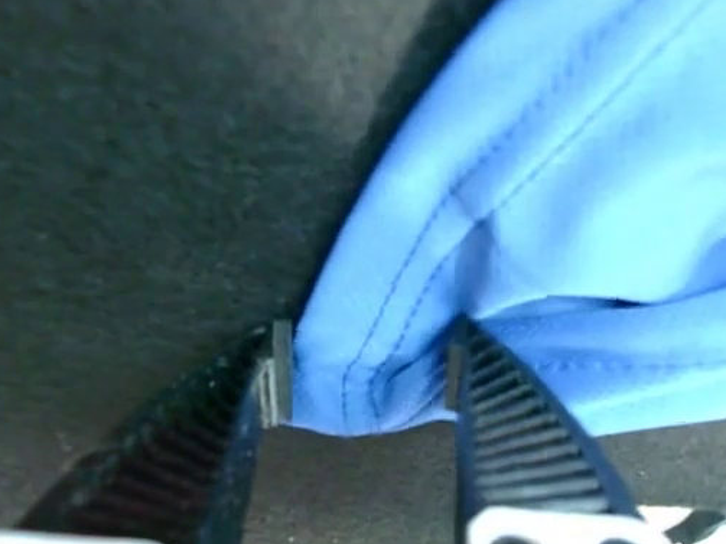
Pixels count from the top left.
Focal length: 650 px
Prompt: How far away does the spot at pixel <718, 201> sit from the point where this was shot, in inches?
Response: about 4.9 in

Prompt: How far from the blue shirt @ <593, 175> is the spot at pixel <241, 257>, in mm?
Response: about 66 mm

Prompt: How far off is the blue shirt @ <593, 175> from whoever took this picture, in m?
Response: about 0.114 m

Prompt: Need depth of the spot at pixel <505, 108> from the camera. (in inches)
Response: about 4.2 in

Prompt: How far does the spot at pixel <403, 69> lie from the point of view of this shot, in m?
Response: about 0.108 m

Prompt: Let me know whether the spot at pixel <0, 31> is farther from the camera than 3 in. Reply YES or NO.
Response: YES

